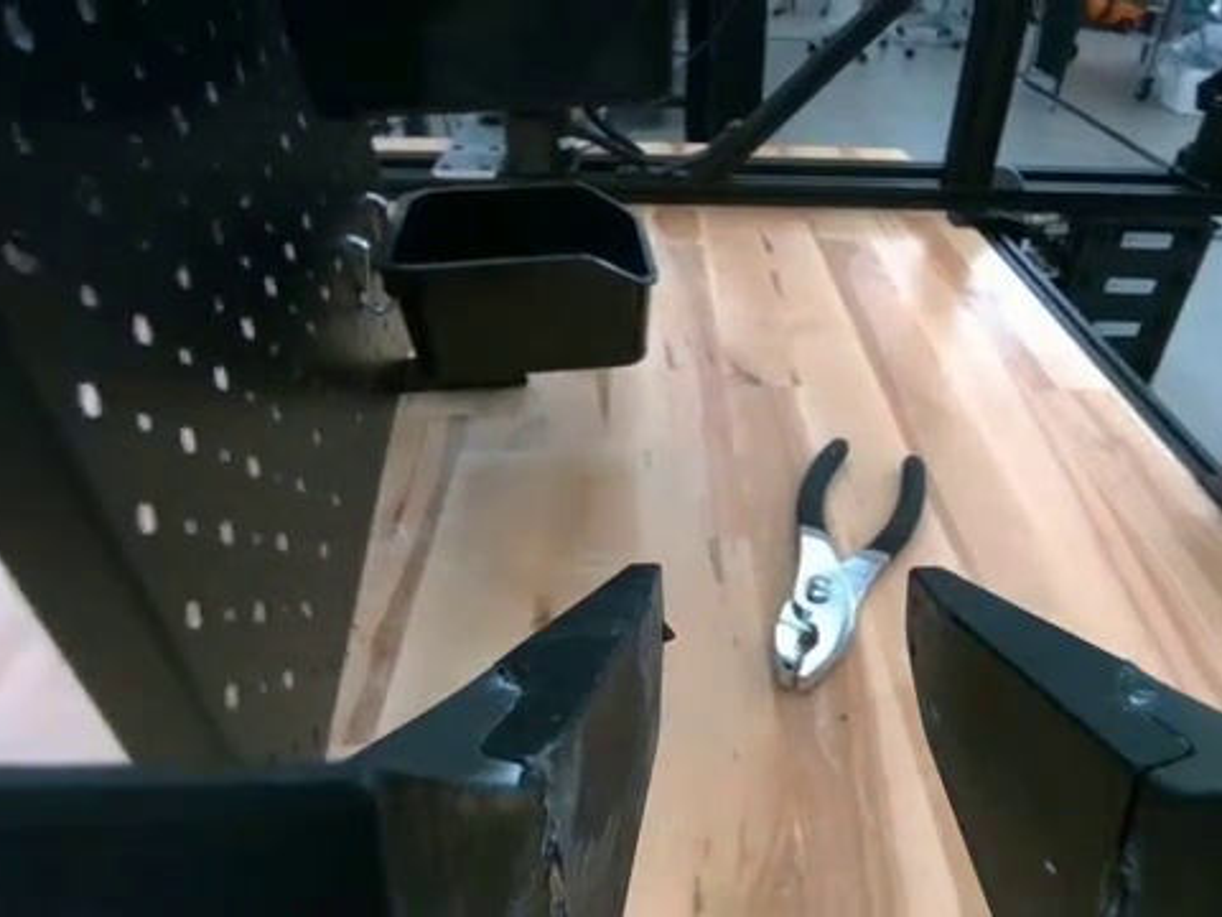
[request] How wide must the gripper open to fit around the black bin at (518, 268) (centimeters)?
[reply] 10.4 cm
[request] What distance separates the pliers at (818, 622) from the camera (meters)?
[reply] 0.303 m
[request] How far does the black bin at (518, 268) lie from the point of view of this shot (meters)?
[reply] 0.318 m
